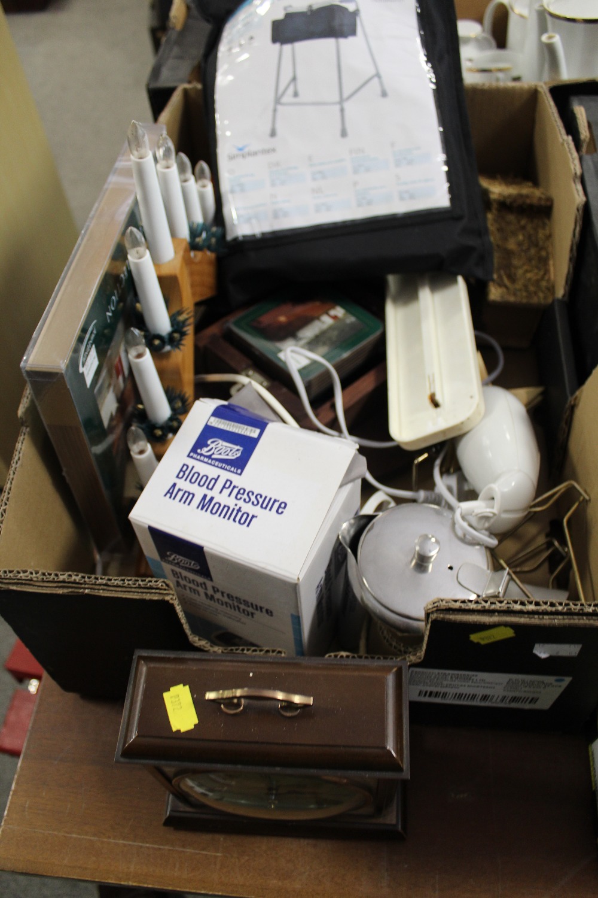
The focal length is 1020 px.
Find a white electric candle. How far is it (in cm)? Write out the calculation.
Pixel: (150, 197)
Endpoints: (134, 121), (164, 261)
Size in the image = √((164 - 134)² + (261 - 121)²) = 143 px
Actual size ≈ 11.6 cm
Distance = focal length × actual size / size in the image = 1020 × 11.6 / 143 = 82.7 cm
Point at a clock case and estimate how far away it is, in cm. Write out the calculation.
Pixel: (274, 743)
Endpoints: (121, 724), (406, 759)
Size in the image = √((406 - 121)² + (759 - 724)²) = 287 px
Actual size ≈ 19.3 cm
Distance = focal length × actual size / size in the image = 1020 × 19.3 / 287 = 68.6 cm
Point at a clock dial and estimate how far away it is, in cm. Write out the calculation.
Pixel: (274, 794)
Endpoints: (173, 783), (370, 801)
Size in the image = √((370 - 173)² + (801 - 783)²) = 198 px
Actual size ≈ 14.6 cm
Distance = focal length × actual size / size in the image = 1020 × 14.6 / 198 = 75.2 cm
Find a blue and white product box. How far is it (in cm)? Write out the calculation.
Pixel: (249, 525)
Endpoints: (228, 403), (272, 648)
Size in the image = √((272 - 228)² + (648 - 403)²) = 249 px
Actual size ≈ 18.4 cm
Distance = focal length × actual size / size in the image = 1020 × 18.4 / 249 = 75.4 cm
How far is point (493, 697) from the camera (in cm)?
78.2
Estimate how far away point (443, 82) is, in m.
1.007
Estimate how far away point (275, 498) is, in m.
0.753
